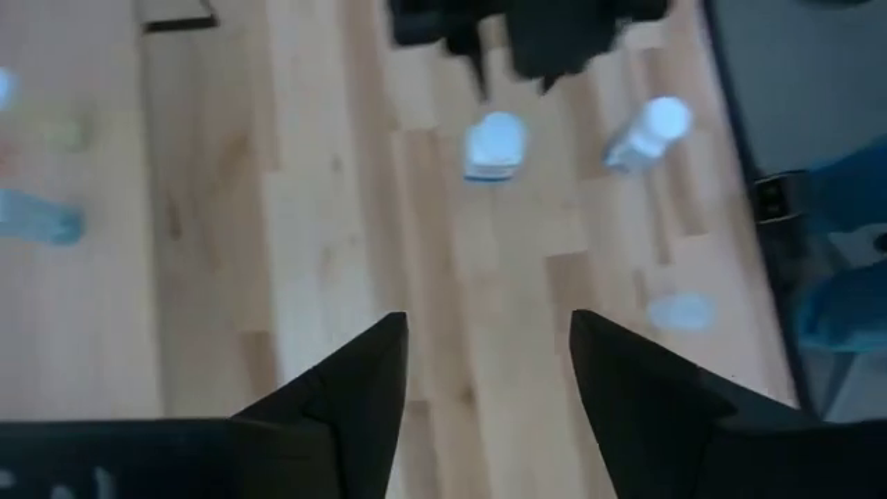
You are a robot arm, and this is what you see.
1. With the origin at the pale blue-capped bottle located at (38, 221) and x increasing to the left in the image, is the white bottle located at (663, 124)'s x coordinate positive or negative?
negative
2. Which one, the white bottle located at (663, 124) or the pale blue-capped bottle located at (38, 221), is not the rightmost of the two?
the pale blue-capped bottle
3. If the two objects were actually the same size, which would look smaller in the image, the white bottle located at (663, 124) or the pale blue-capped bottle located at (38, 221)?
the white bottle
